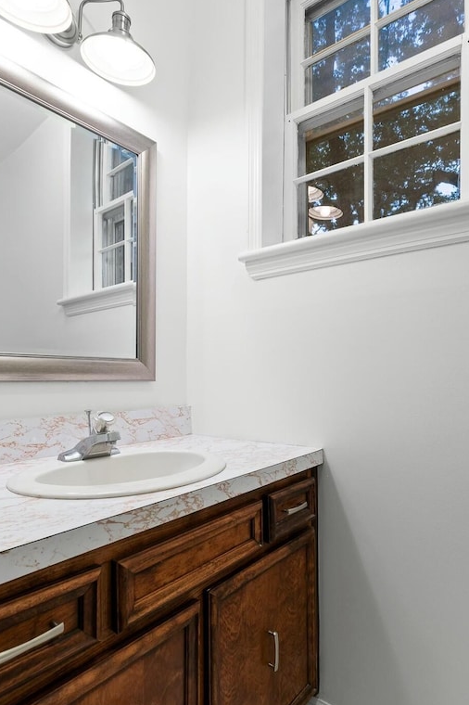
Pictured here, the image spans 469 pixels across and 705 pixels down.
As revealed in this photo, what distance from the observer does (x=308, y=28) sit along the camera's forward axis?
175 centimetres

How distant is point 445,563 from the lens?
3.78ft

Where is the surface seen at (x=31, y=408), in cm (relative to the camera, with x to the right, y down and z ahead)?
(-57, 16, 129)

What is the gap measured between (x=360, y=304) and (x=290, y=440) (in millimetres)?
479

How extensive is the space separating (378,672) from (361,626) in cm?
12

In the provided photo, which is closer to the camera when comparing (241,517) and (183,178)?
(241,517)

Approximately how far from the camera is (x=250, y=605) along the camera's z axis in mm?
1070

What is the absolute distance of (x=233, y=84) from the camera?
170 centimetres

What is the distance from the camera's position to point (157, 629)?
2.71ft

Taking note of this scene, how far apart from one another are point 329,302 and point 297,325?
126 mm

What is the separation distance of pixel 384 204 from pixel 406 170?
11cm

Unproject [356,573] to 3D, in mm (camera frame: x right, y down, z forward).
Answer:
(357, 648, 1299)

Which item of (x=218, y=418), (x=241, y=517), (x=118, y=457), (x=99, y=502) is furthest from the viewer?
(x=218, y=418)

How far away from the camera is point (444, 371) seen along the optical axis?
118 cm

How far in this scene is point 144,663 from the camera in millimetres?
805

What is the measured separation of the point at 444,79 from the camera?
1382 millimetres

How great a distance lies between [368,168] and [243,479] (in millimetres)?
1052

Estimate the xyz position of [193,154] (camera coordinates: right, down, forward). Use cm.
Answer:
(-16, -77, 181)

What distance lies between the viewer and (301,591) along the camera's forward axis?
4.20ft

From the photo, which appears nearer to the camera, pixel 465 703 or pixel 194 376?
pixel 465 703

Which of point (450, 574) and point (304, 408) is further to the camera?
point (304, 408)

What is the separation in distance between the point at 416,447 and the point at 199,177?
1257mm

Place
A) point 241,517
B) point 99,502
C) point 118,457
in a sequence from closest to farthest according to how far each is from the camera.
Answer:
point 99,502
point 241,517
point 118,457
